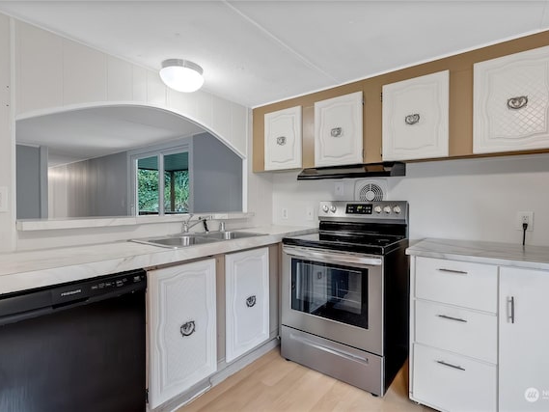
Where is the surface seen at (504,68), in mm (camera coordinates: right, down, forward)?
(1298, -779, 1536)

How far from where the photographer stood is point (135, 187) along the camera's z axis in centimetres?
315

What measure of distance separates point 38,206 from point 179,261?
99 centimetres

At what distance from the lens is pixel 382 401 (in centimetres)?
166

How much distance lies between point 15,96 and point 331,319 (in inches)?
86.4

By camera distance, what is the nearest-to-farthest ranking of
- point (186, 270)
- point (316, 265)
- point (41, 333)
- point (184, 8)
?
point (41, 333)
point (184, 8)
point (186, 270)
point (316, 265)

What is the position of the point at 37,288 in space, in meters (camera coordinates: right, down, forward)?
(-0.90, 0.32, 1.12)

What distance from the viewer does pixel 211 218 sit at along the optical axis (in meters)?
2.44

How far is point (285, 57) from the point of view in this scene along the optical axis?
1.81 metres

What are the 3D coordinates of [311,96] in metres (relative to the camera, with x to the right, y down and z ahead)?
(0.31, -0.93, 2.38)

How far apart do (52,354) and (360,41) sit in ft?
6.98

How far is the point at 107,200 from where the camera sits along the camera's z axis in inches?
108

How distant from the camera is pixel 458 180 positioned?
1.97 meters

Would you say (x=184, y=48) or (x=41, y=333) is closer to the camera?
(x=41, y=333)

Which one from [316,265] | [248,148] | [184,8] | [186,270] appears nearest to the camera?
[184,8]

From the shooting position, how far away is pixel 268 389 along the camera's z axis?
5.94 feet

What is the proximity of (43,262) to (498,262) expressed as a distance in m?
2.07

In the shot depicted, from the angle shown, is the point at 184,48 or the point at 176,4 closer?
the point at 176,4

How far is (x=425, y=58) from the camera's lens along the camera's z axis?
1782mm

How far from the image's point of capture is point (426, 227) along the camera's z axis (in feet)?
6.89

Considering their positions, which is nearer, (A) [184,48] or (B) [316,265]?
(A) [184,48]

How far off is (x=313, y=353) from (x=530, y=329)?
4.12 feet

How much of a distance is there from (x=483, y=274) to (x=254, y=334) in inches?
59.4
